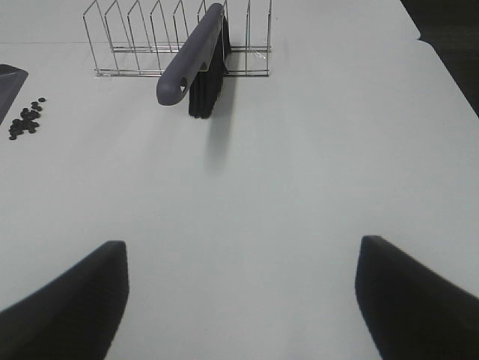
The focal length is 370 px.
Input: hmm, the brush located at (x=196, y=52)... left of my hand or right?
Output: The brush located at (x=196, y=52) is positioned to the gripper's left.
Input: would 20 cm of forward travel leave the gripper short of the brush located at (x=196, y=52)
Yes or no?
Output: Yes
